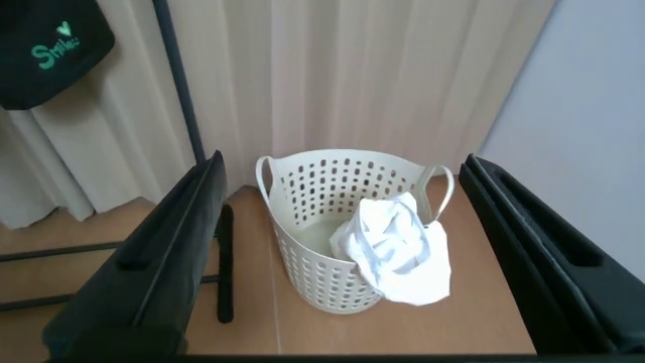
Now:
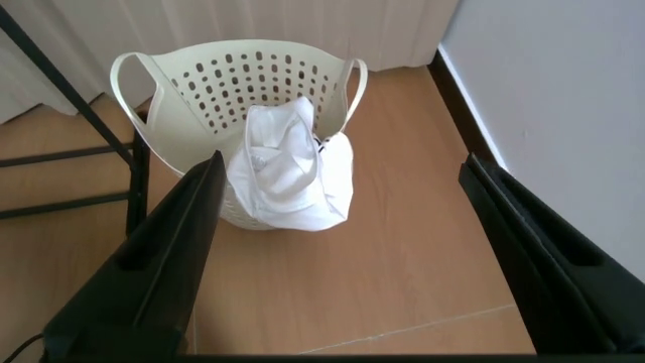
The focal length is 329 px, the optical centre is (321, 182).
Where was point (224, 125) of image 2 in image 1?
[304, 217]
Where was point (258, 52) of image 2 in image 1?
[347, 159]
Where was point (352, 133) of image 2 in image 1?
hidden
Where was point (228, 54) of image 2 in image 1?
[323, 160]
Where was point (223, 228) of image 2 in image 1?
[305, 310]
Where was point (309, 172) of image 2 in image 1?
[421, 251]
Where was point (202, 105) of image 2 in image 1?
[294, 199]
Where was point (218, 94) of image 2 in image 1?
[307, 191]
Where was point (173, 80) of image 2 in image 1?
[282, 178]
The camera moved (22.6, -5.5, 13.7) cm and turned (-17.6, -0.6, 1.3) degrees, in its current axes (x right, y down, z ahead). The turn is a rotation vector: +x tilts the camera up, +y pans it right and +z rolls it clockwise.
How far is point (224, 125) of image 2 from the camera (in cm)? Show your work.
Match in image 1: (304, 217)
Lens distortion: small
With the camera's turn undone = (304, 217) rotated by (17.6, 0.6, -1.3) degrees = (307, 115)
Shift in x = 307 - 224 = 83 px
Pixels from centre = 307 - 321 = -14 px
Depth = (focal length * move right - pixels from centre * move ahead) / shift = (329 * 22.6 - (-14) * 13.7) / 83 = (7435.4 - (-191.8)) / 83 = 7627.2 / 83 = 91.9 cm
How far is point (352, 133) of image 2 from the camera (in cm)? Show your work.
Match in image 1: hidden, so can't triangulate
Depth: about 101.6 cm
